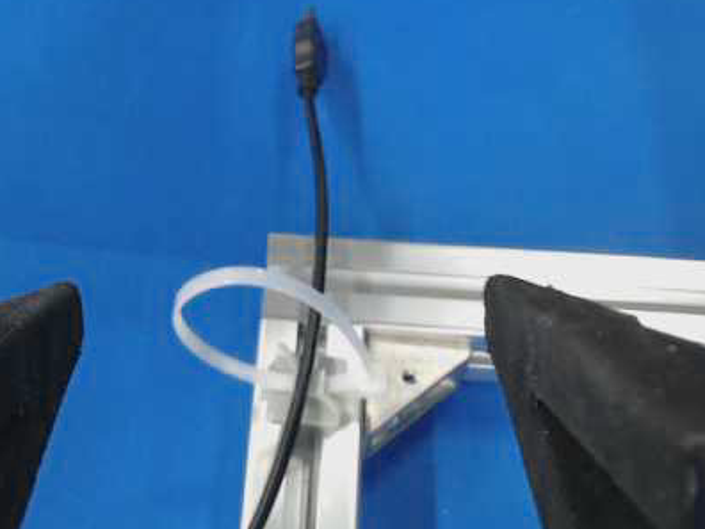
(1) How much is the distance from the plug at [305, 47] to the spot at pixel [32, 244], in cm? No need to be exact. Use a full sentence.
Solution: The distance from the plug at [305, 47] to the spot at pixel [32, 244] is 11 cm.
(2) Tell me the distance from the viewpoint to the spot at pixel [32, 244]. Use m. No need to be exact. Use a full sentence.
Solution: In camera coordinates, the spot at pixel [32, 244] has a depth of 0.35 m.
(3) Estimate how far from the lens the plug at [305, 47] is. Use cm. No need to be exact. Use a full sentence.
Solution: The distance between the lens and the plug at [305, 47] is 38 cm.
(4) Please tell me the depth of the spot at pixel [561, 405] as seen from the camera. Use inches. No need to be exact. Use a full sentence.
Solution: The spot at pixel [561, 405] lies at roughly 5 in from the camera.
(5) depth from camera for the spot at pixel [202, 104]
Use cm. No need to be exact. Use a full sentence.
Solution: The distance between the lens and the spot at pixel [202, 104] is 39 cm.
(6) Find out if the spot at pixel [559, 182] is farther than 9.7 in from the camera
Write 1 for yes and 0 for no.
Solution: 1
